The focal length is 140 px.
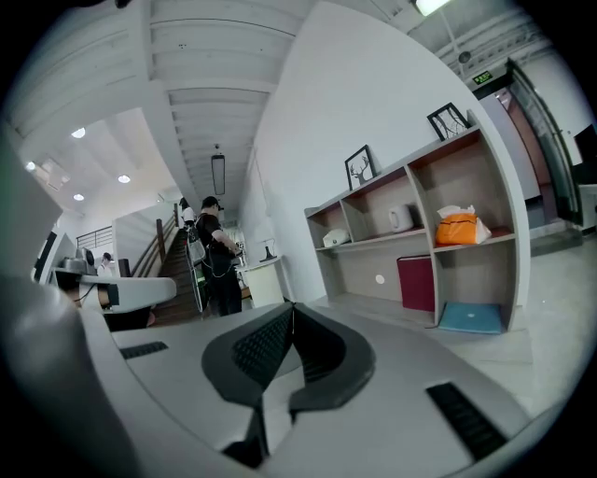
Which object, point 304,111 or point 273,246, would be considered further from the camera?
point 273,246

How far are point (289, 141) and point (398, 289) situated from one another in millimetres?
1319

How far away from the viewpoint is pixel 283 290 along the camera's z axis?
6.799ft

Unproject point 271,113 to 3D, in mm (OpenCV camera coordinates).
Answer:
(-286, -1360, 1266)

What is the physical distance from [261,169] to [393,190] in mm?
1765

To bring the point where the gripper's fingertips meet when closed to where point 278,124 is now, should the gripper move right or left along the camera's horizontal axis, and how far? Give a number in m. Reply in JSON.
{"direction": "left", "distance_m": 0.185}

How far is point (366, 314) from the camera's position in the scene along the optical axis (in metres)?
0.56

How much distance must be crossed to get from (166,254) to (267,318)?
504.5 centimetres

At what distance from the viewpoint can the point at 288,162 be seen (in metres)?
1.18

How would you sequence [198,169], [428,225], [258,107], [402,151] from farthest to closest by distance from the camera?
[198,169], [258,107], [402,151], [428,225]

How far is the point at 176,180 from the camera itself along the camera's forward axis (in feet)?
6.66

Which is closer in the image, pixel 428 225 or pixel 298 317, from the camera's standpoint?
pixel 298 317

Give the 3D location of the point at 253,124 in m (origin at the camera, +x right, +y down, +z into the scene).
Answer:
(-0.627, -1.568, 1.642)

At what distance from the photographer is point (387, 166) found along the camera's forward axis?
50.3 cm

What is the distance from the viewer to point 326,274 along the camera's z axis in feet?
2.86

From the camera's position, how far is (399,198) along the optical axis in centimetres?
49.4

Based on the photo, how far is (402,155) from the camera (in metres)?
0.44

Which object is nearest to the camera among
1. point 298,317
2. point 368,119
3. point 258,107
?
point 298,317

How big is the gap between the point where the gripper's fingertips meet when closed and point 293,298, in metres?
1.83

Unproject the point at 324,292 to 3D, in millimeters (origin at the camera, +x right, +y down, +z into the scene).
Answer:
(220, 476, 1114)

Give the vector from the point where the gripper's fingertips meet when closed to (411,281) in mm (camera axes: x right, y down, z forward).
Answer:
(471, 134, 359)

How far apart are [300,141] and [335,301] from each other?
1156 mm

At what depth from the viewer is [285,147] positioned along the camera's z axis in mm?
1166

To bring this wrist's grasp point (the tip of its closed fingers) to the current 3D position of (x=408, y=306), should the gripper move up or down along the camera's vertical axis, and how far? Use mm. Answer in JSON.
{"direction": "down", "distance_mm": 256}

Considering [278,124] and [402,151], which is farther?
[278,124]

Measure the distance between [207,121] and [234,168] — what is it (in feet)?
4.07

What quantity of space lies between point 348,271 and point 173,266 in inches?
175.87
